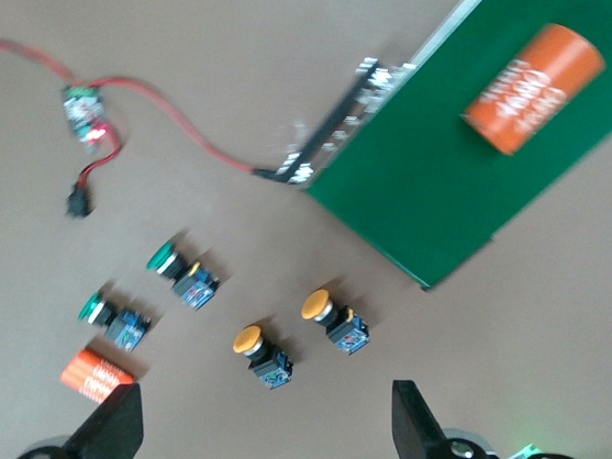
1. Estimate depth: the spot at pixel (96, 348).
56.5cm
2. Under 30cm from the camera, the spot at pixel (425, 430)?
yes
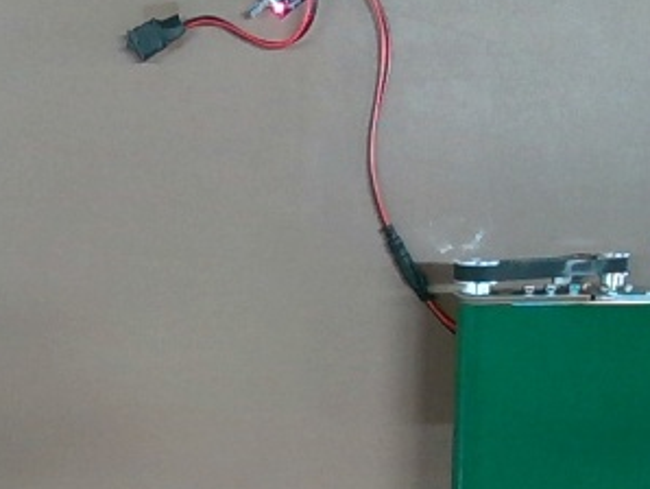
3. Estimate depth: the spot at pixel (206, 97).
57.8cm
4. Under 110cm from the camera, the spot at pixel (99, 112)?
yes
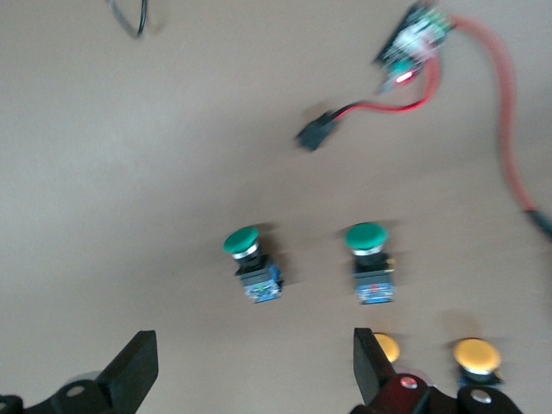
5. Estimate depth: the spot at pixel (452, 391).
40.0cm
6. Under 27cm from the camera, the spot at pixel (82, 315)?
no
